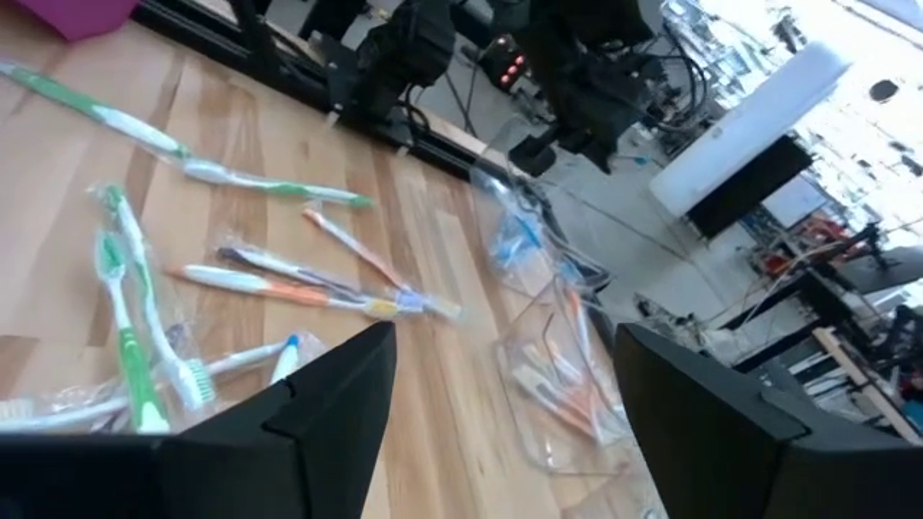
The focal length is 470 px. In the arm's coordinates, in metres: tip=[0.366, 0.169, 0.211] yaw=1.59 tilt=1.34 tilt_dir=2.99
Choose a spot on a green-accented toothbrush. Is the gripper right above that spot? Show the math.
Green-accented toothbrush: at (149, 418)
Where the gripper would land: below the image
Gap right in the image ≈ -0.063 m
Gap up in the image ≈ 0.061 m
Image right, in the arm's axes = (cos(yaw), sin(yaw)) = (cos(1.59), sin(1.59)) = (-0.019, 1.000)
Image up, in the arm's axes = (-sin(yaw), cos(yaw)) = (-1.000, -0.019)
Move = gap right × image right + gap up × image up = -0.063 × (-0.019, 1.000) + 0.061 × (-1.000, -0.019) = (-0.060, -0.064) m
Goal = tip + move = (0.366, 0.169) + (-0.060, -0.064) = (0.306, 0.105) m
Distance to move = √((-0.060)² + (-0.064)²) = 0.088 m
Lined up (within 0.02 m)? 0.088 ≥ 0.02, so no
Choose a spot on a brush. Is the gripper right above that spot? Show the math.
Brush: at (204, 170)
Where the gripper would land: below the image
Gap right in the image ≈ -0.129 m
Gap up in the image ≈ 0.280 m
Image right, in the arm's axes = (cos(yaw), sin(yaw)) = (cos(1.59), sin(1.59)) = (-0.019, 1.000)
Image up, in the arm's axes = (-sin(yaw), cos(yaw)) = (-1.000, -0.019)
Move = gap right × image right + gap up × image up = -0.129 × (-0.019, 1.000) + 0.280 × (-1.000, -0.019) = (-0.278, -0.134) m
Goal = tip + move = (0.366, 0.169) + (-0.278, -0.134) = (0.088, 0.035) m
Distance to move = √((-0.278)² + (-0.134)²) = 0.309 m
Lined up (within 0.02 m)? 0.309 ≥ 0.02, so no
